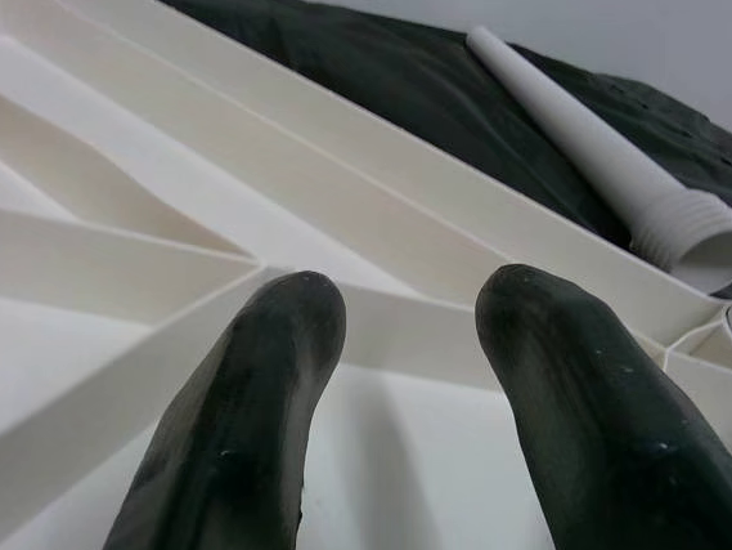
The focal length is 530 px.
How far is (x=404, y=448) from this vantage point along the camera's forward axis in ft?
0.471

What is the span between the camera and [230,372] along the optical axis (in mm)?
65

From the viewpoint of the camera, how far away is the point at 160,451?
6.1 cm

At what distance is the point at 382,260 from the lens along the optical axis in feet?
0.710

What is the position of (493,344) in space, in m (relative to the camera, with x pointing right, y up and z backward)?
(0.023, -0.013, -0.095)

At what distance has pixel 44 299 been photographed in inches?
5.84

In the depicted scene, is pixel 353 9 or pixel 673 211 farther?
pixel 353 9

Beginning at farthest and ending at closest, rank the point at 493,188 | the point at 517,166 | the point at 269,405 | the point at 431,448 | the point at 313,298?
the point at 517,166, the point at 493,188, the point at 431,448, the point at 313,298, the point at 269,405

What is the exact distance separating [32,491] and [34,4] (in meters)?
0.268

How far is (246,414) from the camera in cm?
6.0

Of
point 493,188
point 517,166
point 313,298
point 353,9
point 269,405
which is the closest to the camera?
point 269,405

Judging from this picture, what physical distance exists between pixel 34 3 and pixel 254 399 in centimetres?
30.4

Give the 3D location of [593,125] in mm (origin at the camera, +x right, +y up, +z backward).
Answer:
(159, 104, -362)

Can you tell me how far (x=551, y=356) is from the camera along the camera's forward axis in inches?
2.84

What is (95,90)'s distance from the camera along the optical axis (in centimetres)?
25.7

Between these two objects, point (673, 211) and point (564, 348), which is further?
point (673, 211)

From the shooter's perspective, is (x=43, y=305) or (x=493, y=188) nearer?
(x=43, y=305)

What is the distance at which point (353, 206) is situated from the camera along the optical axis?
221 millimetres

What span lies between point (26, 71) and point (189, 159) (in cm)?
10.1

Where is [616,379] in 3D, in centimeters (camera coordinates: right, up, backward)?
(3.0, -1.2, -6.3)

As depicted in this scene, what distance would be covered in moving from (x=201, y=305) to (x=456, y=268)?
0.106 m

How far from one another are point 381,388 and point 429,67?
34.1 centimetres

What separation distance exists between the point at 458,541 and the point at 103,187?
0.155 meters
